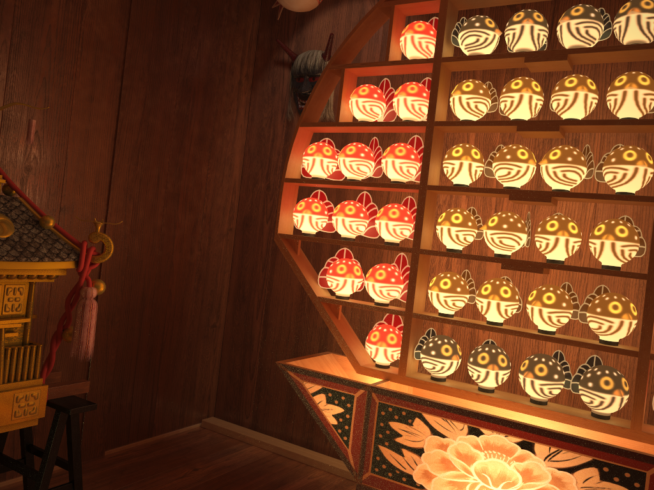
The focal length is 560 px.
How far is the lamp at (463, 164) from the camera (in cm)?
192.0
